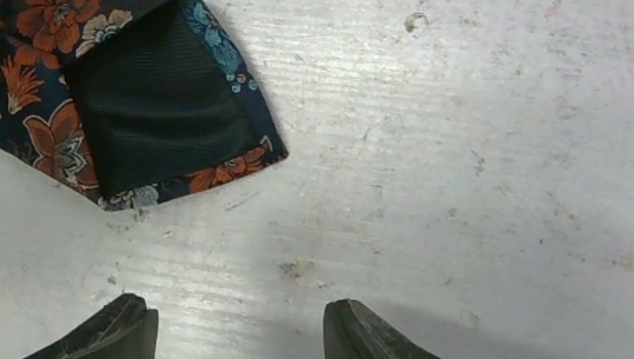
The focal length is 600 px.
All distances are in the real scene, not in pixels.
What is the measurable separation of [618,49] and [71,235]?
0.580ft

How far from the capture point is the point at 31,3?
0.192 meters

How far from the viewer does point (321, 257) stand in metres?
0.186

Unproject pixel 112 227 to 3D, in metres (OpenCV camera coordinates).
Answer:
(-0.070, 0.016, 0.199)

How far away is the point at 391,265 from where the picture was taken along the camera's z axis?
182 millimetres

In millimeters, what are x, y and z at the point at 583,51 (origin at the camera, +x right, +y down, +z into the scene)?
(71, -34, 173)

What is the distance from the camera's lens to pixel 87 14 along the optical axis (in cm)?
18.6

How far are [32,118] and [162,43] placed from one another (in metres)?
0.050

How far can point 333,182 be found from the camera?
0.185 m

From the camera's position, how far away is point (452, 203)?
179 mm

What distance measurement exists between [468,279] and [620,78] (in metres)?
0.067

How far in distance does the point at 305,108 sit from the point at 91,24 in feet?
0.237

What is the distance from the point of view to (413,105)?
0.595ft

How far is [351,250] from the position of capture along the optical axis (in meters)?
0.184

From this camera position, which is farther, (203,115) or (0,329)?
(0,329)

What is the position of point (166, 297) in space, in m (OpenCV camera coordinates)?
(-0.051, 0.040, 0.195)

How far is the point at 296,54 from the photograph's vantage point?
18.8 cm

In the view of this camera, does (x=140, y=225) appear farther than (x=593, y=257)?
Yes

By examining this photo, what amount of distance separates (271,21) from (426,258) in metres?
0.086

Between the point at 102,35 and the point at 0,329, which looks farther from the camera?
the point at 0,329

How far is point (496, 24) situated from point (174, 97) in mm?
95
